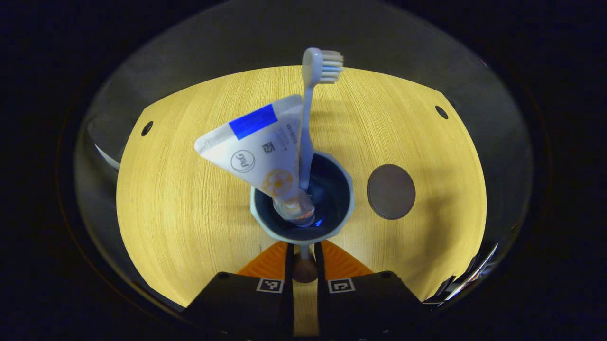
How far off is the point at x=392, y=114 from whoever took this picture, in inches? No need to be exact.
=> The camera is 12 in from the point at x=392, y=114.
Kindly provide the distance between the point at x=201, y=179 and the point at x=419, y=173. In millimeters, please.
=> roughly 439 mm
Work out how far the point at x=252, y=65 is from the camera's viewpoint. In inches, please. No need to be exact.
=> Estimated at 11 in.
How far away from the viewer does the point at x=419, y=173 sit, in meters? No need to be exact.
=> Somewhere near 0.26 m.
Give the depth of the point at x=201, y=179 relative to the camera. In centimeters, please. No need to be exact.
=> Roughly 23 cm.
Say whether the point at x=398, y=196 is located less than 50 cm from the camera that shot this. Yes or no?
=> Yes
